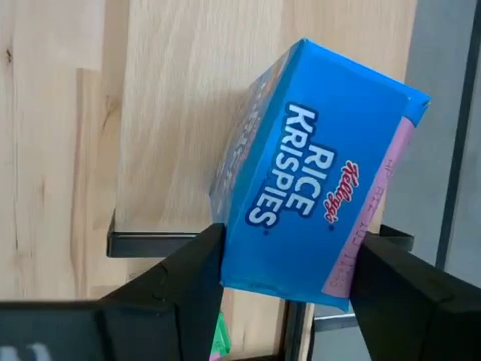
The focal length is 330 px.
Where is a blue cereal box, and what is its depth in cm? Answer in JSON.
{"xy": [330, 116], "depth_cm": 8.8}
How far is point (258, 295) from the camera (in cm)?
40.2
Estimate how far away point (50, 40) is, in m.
0.29
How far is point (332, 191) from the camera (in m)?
0.09
